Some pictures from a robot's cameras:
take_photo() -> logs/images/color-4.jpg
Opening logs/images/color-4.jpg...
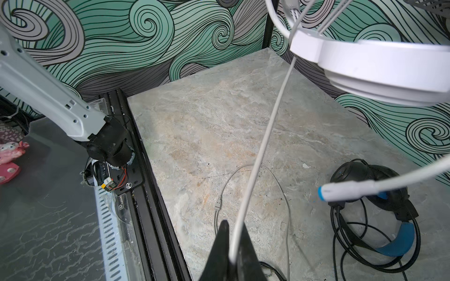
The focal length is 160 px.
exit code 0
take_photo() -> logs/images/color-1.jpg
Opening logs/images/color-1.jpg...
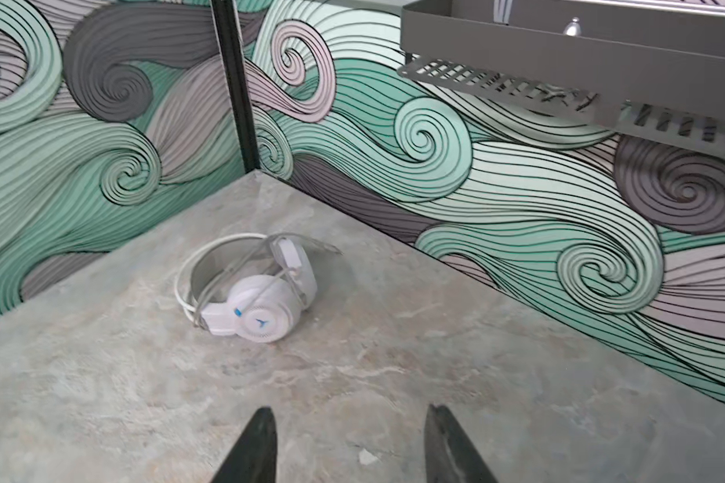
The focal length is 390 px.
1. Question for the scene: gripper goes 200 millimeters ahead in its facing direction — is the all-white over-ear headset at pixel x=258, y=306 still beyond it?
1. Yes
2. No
1.
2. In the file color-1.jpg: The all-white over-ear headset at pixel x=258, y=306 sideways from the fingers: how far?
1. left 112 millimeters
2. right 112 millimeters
1.
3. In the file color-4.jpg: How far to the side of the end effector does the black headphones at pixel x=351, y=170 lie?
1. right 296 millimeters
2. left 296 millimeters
1.
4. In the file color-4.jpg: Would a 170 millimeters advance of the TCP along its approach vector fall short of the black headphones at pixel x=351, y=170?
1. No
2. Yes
2.
